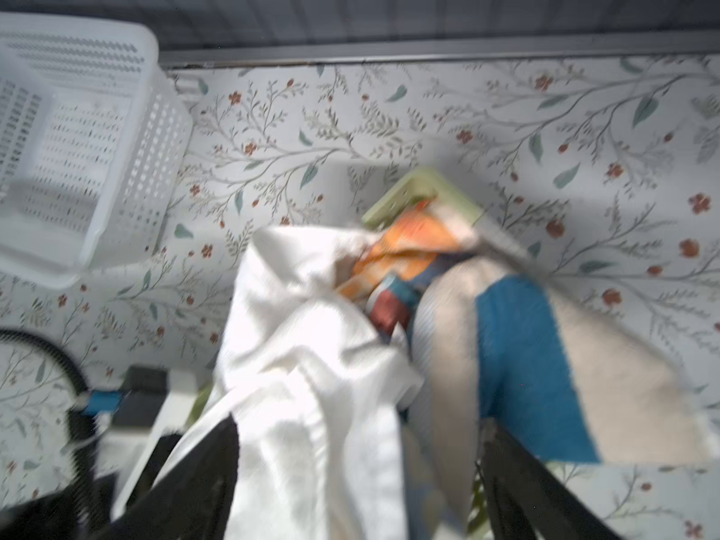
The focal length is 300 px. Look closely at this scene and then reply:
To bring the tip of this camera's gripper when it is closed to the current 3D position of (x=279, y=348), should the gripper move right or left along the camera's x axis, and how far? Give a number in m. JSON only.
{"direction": "left", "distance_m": 0.053}

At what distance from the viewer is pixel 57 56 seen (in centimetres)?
39.1

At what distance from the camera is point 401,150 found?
13.23 inches

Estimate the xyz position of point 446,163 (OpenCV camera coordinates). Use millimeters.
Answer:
(92, -108, 323)

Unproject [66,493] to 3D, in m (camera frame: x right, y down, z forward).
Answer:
(-0.214, 0.153, 0.224)

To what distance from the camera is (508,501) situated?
82mm

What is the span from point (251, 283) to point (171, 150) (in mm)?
259

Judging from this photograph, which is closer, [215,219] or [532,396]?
[532,396]

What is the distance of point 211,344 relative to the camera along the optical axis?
1.185ft

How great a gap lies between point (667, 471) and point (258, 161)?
0.489 m

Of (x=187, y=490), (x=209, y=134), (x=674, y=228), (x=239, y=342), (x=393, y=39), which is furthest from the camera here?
(x=209, y=134)

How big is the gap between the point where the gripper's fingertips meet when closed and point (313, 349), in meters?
0.109

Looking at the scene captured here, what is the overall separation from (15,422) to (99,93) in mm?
446

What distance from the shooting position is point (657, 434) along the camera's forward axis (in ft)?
0.553

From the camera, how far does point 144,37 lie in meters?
0.307

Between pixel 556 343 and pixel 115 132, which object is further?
pixel 115 132

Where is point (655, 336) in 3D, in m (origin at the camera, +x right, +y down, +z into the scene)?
(0.256, 0.054, 0.263)

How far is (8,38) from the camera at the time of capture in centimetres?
38.8

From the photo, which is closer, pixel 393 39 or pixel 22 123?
pixel 393 39

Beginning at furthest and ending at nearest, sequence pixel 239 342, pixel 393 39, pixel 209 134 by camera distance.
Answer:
1. pixel 209 134
2. pixel 393 39
3. pixel 239 342

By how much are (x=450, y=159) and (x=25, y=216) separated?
2.013 ft

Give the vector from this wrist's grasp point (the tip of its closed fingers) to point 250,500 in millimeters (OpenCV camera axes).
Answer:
(-65, 81, 89)

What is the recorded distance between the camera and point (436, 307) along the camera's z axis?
21.2 centimetres

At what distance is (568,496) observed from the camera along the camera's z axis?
66mm

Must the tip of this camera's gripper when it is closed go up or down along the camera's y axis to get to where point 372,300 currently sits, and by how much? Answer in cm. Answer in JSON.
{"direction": "up", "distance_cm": 2.6}

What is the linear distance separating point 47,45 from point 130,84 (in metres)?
0.104

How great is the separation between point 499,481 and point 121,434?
246 millimetres
